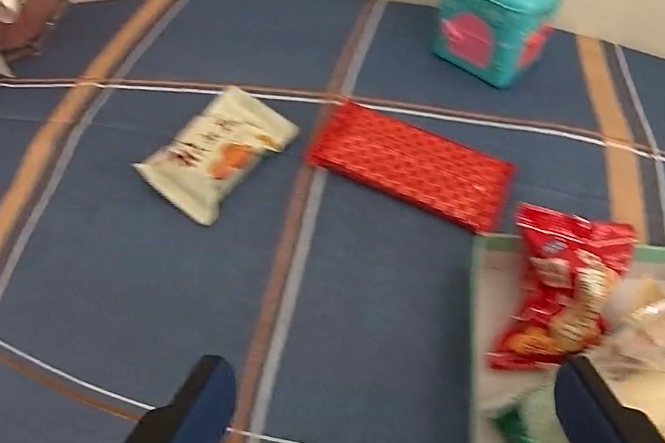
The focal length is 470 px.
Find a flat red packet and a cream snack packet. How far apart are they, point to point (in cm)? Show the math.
Flat red packet: at (412, 170), depth ≈ 27.9 cm
Cream snack packet: at (214, 156), depth ≈ 26.7 cm
Offset across the image ≈ 12.0 cm
Depth offset = 27.9 - 26.7 = 1.2 cm
Distance = sqrt(offset across the image^2 + depth offset^2) = sqrt(12.0^2 + 1.2^2) = 12.1 cm
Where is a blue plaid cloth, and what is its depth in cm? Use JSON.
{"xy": [88, 263], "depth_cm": 24.4}
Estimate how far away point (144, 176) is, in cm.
26.5
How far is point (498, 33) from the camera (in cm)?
30.4
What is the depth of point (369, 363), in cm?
22.8
